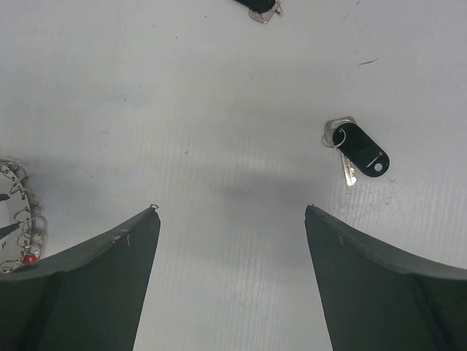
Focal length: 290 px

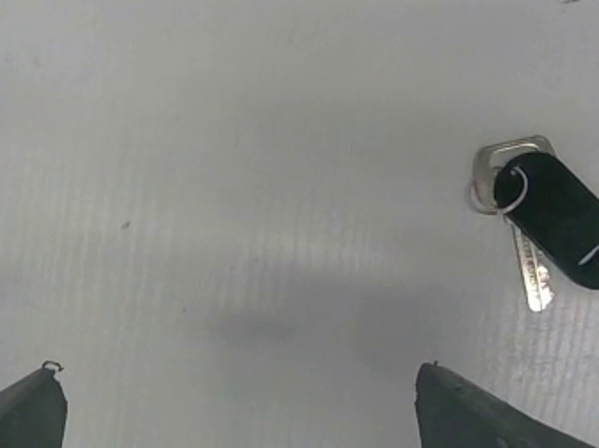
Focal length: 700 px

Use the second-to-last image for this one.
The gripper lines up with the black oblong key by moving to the right.
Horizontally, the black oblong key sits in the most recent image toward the right.
